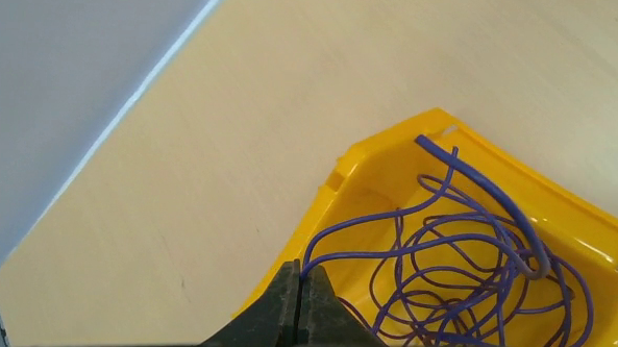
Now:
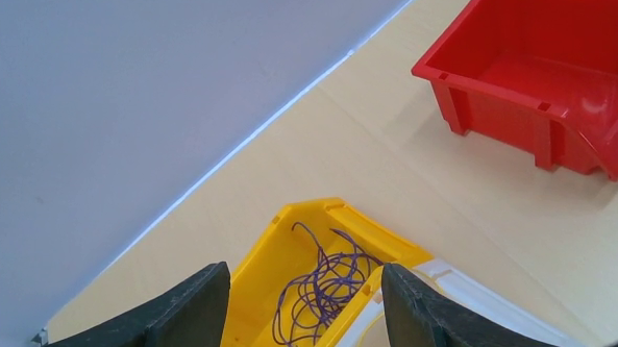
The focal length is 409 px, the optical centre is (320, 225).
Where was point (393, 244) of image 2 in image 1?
[585, 228]
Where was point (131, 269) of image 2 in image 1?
[85, 210]
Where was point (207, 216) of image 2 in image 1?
[184, 125]
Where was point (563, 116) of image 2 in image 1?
out of view
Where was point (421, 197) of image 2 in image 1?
[600, 100]
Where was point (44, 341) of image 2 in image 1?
out of view
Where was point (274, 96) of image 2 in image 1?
out of view
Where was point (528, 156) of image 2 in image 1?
out of view
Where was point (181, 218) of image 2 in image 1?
[143, 127]
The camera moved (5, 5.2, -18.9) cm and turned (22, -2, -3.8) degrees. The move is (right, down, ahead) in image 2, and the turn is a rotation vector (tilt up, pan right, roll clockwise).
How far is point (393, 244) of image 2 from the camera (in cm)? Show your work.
In image 1: (585, 228)
Lens distortion: small
Corrected for the turn = (585, 228) rotated by (-22, 2, 3.8) degrees = (625, 417)
Shift in x = 625 - 393 = 232 px
Pixels from centre = 625 - 320 = 305 px
Depth = (focal length × move right - pixels from centre × move ahead) / shift = (409 × 5 - 305 × (-18.9)) / 232 = (2045 - (-5764.5)) / 232 = 7809.5 / 232 = 33.7 cm
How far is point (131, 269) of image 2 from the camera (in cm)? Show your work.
In image 1: (85, 210)
Lens distortion: small
Corrected for the turn = (85, 210) rotated by (-22, 2, 3.8) degrees = (88, 355)
Shift in y = 355 - 269 = 86 px
Pixels from centre = 355 - 225 = 130 px
Depth = (focal length × move down - pixels from centre × move ahead) / shift = (409 × 5.2 - 130 × (-18.9)) / 86 = (2126.8 - (-2457)) / 86 = 4583.8 / 86 = 53.3 cm
